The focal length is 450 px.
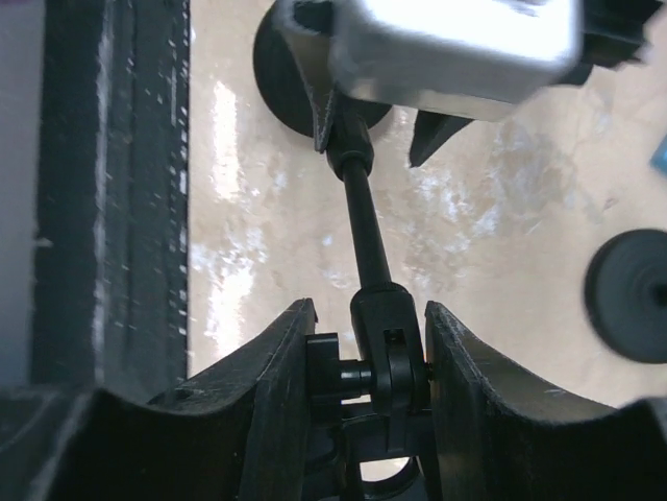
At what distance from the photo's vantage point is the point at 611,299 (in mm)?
338

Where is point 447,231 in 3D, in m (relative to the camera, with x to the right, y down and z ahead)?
(0.093, -0.016, 0.362)

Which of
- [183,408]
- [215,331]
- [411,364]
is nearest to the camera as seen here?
[183,408]

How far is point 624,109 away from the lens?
0.369 metres

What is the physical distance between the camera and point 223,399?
0.242ft

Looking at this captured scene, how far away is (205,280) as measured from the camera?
363 mm

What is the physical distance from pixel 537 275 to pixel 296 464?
1.021 feet

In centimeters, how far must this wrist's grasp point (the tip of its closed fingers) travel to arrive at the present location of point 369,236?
4.4

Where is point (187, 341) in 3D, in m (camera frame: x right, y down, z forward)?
(-0.112, 0.070, 0.358)

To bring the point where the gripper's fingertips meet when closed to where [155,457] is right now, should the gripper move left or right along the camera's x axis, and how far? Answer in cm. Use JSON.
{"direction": "left", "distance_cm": 2.9}

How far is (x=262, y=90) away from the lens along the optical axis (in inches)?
14.67

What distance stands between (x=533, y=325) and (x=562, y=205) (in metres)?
0.103

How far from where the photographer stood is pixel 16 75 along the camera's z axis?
37.7 cm

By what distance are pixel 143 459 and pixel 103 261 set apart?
35.6cm

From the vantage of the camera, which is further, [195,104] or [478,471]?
[195,104]

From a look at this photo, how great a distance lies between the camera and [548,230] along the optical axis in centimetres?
36.0

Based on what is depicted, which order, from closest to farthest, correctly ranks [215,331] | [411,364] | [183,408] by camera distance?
1. [183,408]
2. [411,364]
3. [215,331]

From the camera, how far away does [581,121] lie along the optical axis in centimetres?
36.9

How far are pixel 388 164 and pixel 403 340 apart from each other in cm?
25.7

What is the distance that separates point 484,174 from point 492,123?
1.77 inches

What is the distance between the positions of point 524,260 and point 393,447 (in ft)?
0.886

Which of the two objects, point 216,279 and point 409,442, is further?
point 216,279

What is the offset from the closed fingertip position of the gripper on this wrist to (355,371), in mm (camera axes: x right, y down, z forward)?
(-5, 6, -20)

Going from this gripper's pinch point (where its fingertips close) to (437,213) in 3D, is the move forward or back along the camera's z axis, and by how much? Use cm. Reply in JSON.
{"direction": "forward", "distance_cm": 21.6}

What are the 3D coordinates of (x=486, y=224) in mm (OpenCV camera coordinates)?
(125, -21, 362)

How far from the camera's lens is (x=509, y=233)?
360 mm

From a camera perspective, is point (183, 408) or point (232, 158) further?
point (232, 158)
